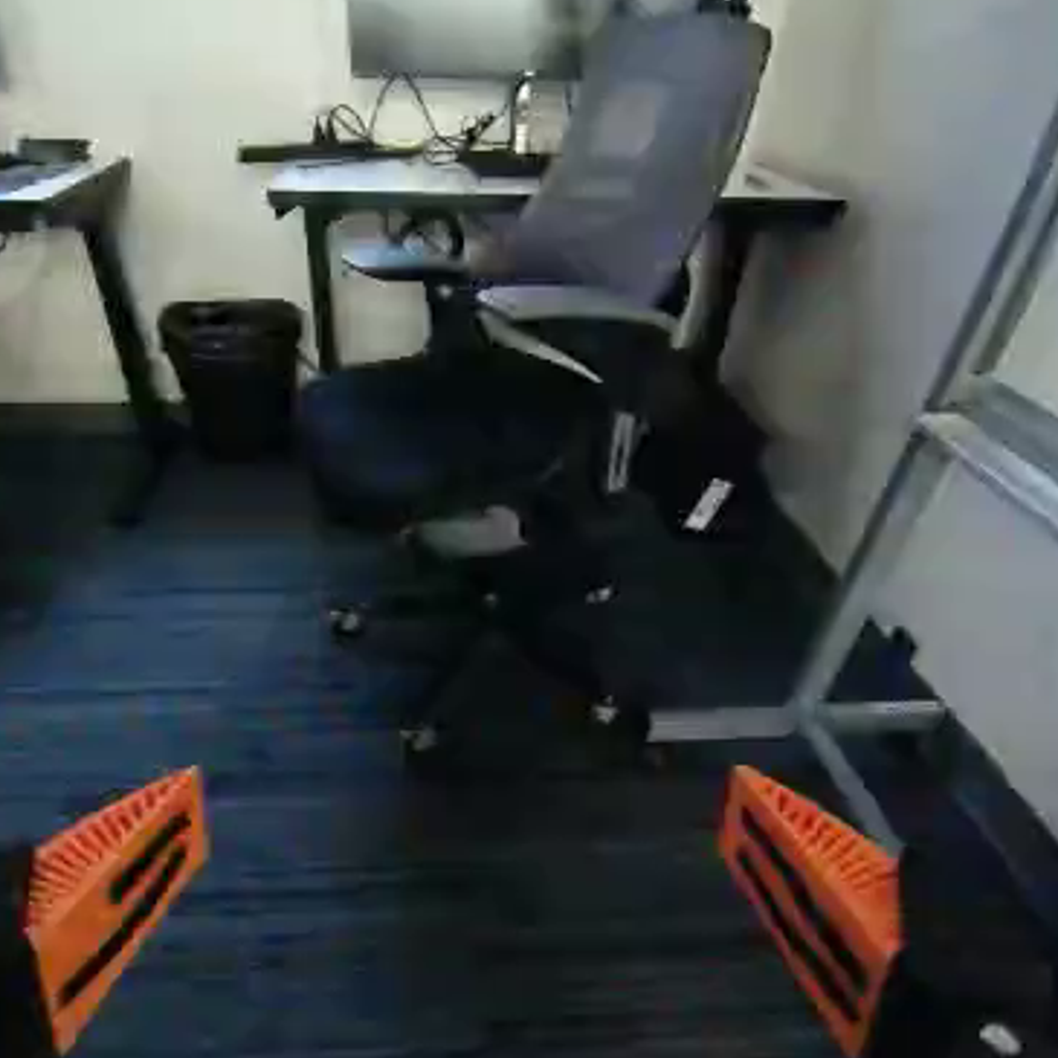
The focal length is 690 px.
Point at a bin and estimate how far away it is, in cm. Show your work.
Location: (236, 366)
Edge pixels: (230, 300), (230, 462)
Size in the image = 462 - 300 = 162 px
Actual size ≈ 46.1 cm
Distance = focal length * actual size / size in the image = 690 * 46.1 / 162 = 196.4 cm
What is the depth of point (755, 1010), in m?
0.955
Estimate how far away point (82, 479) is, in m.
2.051
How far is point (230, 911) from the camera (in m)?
1.056
